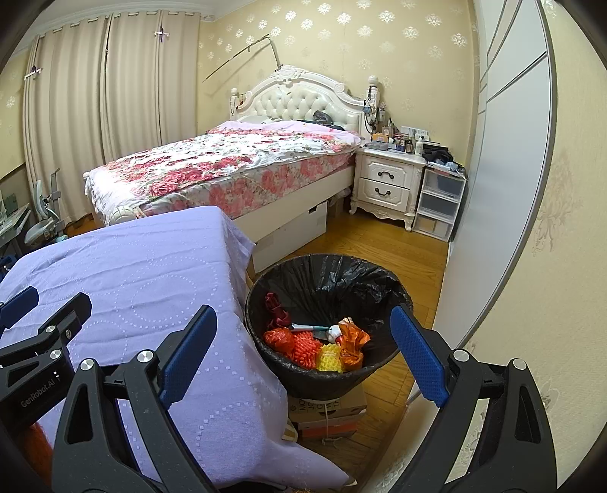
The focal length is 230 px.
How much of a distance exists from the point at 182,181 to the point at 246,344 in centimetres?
70.0

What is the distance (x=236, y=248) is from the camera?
0.478 m

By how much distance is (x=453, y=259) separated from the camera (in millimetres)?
1068

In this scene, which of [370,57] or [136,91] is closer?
[370,57]

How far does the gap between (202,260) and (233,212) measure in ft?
2.061

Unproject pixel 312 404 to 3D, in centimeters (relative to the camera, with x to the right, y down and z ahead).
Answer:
(1.7, 36.2, 44.0)

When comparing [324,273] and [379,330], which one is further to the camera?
[324,273]

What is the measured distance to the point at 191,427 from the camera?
0.444ft

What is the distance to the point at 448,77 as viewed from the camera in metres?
1.282

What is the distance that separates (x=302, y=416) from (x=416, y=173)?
5.298 feet

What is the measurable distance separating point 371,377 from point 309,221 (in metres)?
0.987

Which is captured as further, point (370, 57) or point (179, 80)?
point (179, 80)

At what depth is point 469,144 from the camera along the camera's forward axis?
1445mm

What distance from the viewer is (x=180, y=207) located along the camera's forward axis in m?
0.705

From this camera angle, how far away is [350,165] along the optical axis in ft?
5.566

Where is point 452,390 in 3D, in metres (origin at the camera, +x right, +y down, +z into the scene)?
(0.046, 0.046, 0.052)

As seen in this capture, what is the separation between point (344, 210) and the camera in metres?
1.971

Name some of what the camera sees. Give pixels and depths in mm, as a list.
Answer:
- black bin (326, 303): 461 mm
